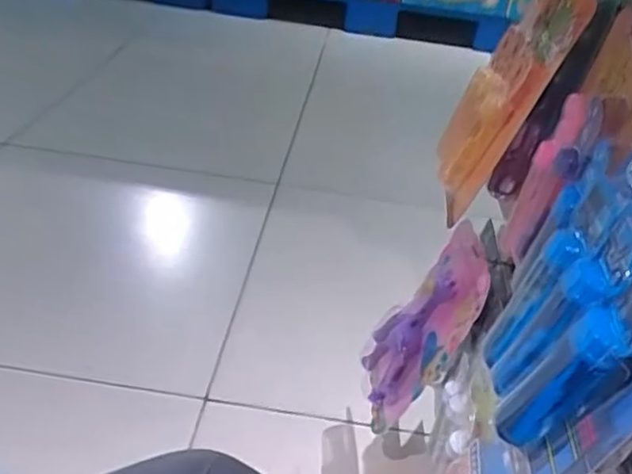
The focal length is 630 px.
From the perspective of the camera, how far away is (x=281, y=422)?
840 millimetres

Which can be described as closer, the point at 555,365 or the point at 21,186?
the point at 555,365

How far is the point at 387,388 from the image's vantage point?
71.6 centimetres

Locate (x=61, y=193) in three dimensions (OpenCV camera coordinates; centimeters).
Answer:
(-59.9, -10.4, 148.3)

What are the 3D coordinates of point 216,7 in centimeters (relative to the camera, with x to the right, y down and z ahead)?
(-40.8, -93.7, 257.2)

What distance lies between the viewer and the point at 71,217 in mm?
1508

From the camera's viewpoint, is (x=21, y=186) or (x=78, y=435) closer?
(x=78, y=435)

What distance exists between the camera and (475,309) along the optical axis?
623mm

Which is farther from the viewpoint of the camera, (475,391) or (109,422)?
(109,422)

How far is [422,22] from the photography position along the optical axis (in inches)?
88.30

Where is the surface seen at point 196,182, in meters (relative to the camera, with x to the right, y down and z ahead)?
(-0.263, -0.119, 1.385)

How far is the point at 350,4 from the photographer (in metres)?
2.294

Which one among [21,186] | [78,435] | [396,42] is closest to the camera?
[78,435]

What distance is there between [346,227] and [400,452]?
2.185 feet

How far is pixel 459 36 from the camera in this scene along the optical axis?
228.4 centimetres

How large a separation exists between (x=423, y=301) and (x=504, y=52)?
277mm

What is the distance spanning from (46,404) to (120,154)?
709 mm

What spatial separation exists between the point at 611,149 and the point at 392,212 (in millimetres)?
1026

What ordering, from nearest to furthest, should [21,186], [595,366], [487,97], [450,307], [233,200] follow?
[595,366] < [487,97] < [450,307] < [233,200] < [21,186]

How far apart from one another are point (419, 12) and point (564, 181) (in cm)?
189.0

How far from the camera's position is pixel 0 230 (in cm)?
160.4

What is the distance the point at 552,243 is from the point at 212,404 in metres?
0.615

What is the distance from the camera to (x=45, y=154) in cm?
150.1
